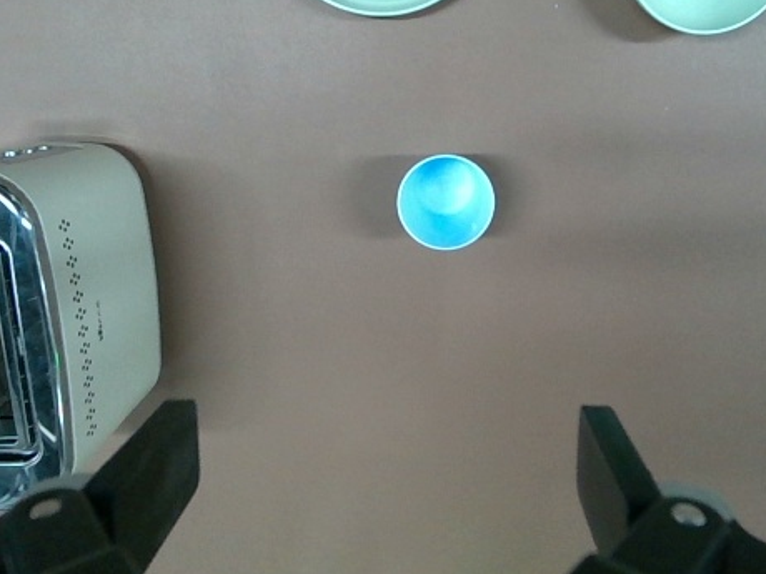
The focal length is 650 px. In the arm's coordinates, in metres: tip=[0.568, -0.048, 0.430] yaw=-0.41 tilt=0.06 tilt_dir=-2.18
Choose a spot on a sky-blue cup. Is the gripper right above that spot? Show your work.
Sky-blue cup: pixel (445, 202)
Where the gripper would land: (424, 197)
Error right in the image ≈ 0.019 m
Error up in the image ≈ -0.006 m
Image right, in the arm's axes = (cos(yaw), sin(yaw)) = (cos(-0.41), sin(-0.41)) = (0.917, -0.399)
Image up, in the arm's axes = (-sin(yaw), cos(yaw)) = (0.399, 0.917)
Move = error right × image right + error up × image up = 0.019 × (0.917, -0.399) + (-0.006) × (0.399, 0.917) = (0.015, -0.013) m
New position = tip + move = (0.568, -0.048) + (0.015, -0.013) = (0.583, -0.061) m
Distance to move = √(0.015² + (-0.013)²) = 0.01985 m
Lined up (within 0.02 m)? 0.01985 < 0.02, so yes
